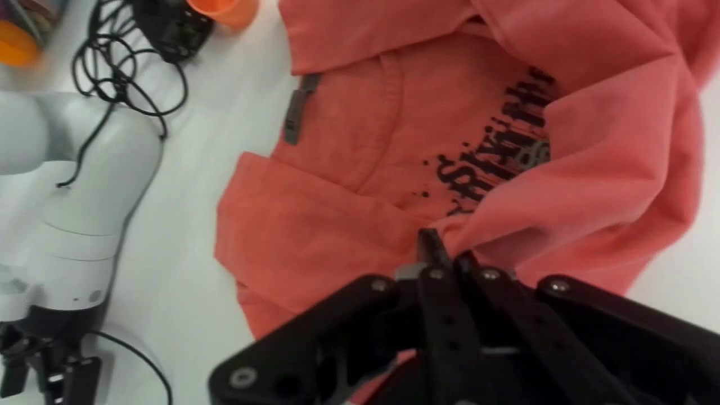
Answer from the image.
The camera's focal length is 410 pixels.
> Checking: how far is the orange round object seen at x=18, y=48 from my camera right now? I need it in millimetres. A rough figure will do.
493
